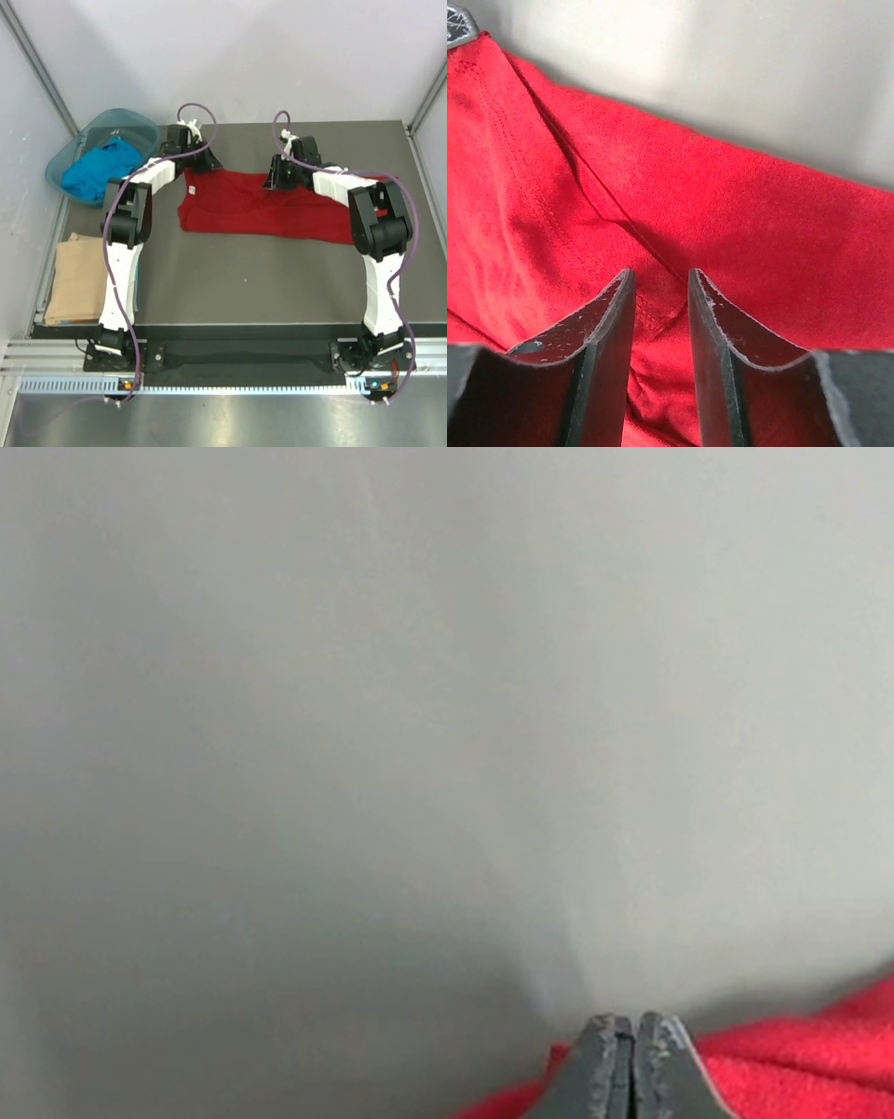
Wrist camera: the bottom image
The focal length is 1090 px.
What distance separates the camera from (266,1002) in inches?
5.32

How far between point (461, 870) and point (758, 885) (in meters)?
0.057

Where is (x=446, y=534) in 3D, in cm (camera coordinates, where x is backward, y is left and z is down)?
(-14.9, 0.0, -3.2)

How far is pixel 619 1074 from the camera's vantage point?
11.5cm

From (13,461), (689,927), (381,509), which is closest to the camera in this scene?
(13,461)

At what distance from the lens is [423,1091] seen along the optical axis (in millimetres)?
145

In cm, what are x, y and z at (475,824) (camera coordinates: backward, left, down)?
(-15.0, -0.4, 0.6)

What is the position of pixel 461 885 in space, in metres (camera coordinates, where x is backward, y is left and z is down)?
(-0.149, -0.002, 0.014)

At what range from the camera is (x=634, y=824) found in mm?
164

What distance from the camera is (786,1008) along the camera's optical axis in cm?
18.0

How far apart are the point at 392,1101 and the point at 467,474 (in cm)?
8.3

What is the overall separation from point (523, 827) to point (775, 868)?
52 mm

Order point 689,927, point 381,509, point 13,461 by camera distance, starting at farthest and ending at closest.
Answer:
point 689,927, point 381,509, point 13,461

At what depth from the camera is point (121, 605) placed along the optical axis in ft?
0.421

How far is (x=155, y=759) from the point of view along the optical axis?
13.0cm

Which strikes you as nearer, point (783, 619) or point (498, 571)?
point (498, 571)

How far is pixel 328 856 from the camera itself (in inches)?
5.50

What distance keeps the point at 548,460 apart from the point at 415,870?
61 millimetres

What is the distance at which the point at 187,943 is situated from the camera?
131 millimetres

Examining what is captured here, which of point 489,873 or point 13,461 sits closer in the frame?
point 13,461

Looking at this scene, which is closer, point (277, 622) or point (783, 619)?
point (277, 622)

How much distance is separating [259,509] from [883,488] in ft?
0.387

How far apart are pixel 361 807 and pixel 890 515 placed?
0.117 meters
